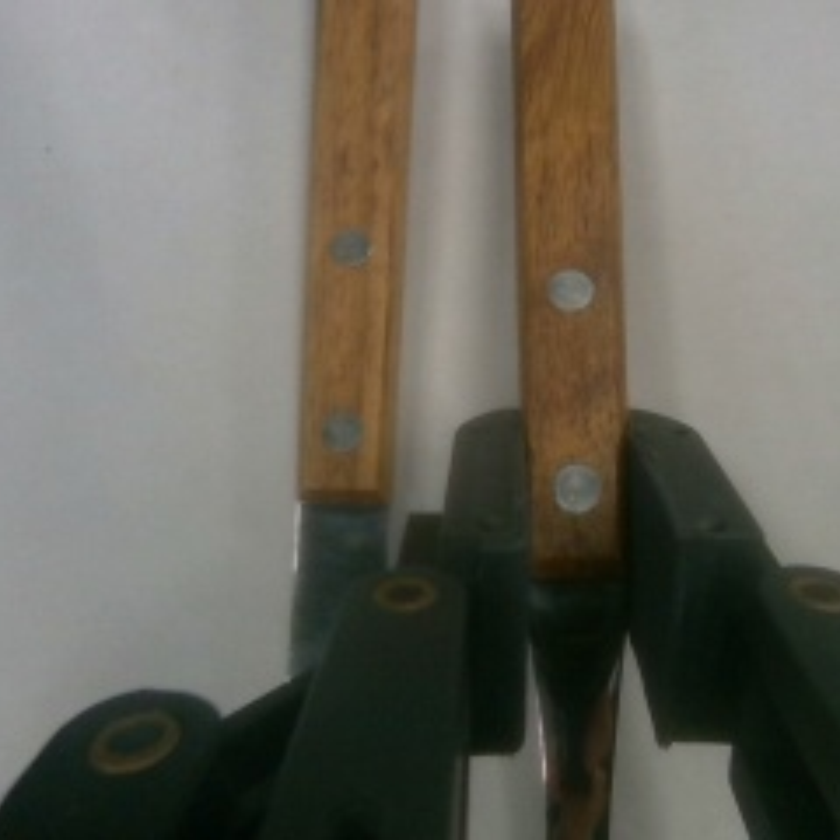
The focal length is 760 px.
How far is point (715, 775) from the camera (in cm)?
10.9
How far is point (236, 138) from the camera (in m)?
0.126
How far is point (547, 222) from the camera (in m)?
0.089
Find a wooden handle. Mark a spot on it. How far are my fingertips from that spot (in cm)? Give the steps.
Where the fingertips would meet: pixel (563, 464), depth ≈ 11.2 cm
Wooden handle: pixel (351, 43), depth ≈ 11.7 cm
Ahead = object depth - fingertip depth = 11.7 - 11.2 = 0.5 cm
Right of the fingertips ≈ -3.2 cm
Down from the fingertips ≈ -6.5 cm
Total distance = √(ahead² + right² + down²) = √(0.5² + (-3.2)² + (-6.5)²) = 7.3 cm
